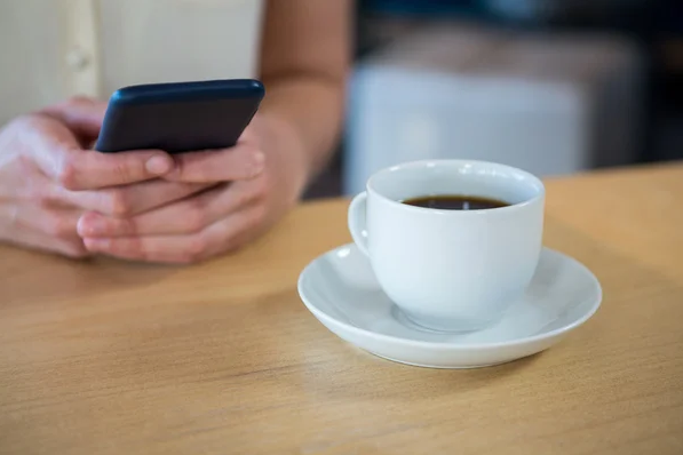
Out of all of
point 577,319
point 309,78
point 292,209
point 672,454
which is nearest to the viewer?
point 672,454

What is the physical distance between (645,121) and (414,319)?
8.24 feet

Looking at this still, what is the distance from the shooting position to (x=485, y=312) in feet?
1.64

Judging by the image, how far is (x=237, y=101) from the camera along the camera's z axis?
0.56 meters

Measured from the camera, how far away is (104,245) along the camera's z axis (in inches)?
25.2

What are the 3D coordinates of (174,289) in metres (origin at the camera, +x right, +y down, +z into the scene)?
(-0.13, 0.05, 0.61)

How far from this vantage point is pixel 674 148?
2.94 metres

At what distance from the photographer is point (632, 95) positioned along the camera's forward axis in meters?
2.57

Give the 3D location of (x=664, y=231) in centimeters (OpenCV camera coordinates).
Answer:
(29, 0, 72)

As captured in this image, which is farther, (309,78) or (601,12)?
(601,12)

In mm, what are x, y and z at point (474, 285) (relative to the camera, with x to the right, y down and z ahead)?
(80, 35, 484)

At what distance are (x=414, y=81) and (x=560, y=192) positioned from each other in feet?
4.71

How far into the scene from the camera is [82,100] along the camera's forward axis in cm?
71

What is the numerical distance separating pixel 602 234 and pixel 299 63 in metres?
0.53

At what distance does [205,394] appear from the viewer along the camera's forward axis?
456 mm

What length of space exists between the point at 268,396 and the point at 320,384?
0.03m

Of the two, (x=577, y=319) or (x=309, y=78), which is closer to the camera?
(x=577, y=319)

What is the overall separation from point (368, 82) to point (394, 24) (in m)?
1.02

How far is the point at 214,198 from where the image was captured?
67 centimetres

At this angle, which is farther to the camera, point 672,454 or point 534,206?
point 534,206

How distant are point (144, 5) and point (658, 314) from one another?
26.1 inches

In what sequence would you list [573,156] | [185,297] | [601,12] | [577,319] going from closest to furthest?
[577,319], [185,297], [573,156], [601,12]

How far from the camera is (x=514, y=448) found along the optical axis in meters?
0.40
